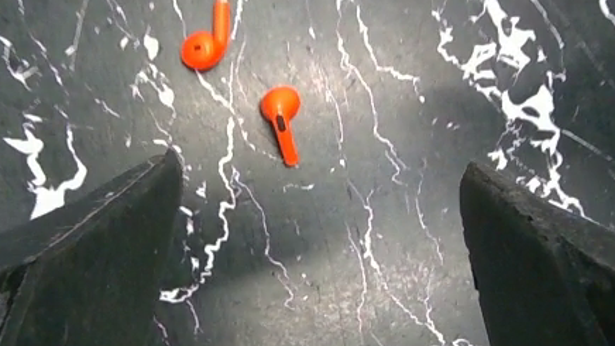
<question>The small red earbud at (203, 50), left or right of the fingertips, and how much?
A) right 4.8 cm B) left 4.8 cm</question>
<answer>B</answer>
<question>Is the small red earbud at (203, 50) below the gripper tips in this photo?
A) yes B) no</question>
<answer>B</answer>
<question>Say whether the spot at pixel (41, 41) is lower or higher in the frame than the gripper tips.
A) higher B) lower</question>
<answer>A</answer>
